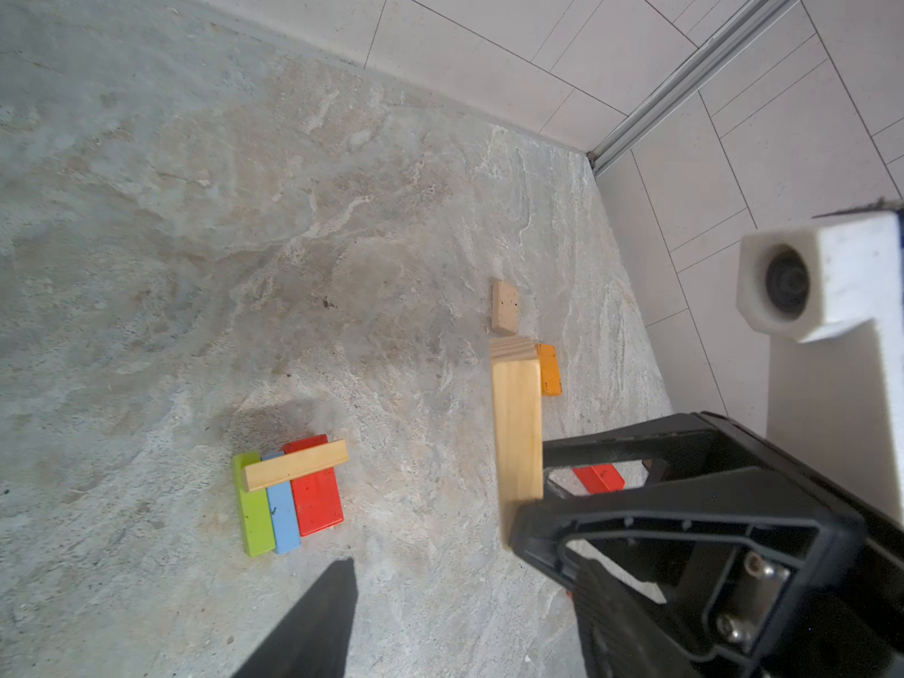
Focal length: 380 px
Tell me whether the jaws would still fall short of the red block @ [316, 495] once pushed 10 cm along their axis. Yes.
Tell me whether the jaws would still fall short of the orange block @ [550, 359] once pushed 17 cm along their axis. Yes.
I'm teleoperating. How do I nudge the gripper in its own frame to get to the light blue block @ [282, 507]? Shift 119 mm left, 107 mm down and 126 mm forward.
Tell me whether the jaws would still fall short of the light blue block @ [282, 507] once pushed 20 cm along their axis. No.
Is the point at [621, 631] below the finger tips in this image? Yes.
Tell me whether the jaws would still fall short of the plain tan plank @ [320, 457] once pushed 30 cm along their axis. No.
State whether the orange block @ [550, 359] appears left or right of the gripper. Right, judging by the image.
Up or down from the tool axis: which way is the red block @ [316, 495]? In gripper coordinates, pointing straight at the red block @ [316, 495] requires the gripper to move down.
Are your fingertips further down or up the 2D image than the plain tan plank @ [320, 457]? In the 2D image, the fingertips appear further down.
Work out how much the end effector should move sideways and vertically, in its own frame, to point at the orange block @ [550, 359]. The sideways and vertical offset from the gripper's axis to the orange block @ [550, 359] is 107 mm right and 117 mm down.
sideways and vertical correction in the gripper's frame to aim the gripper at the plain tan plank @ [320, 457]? The alignment correction needed for the plain tan plank @ [320, 457] in the end effector's frame is 92 mm left and 75 mm down.
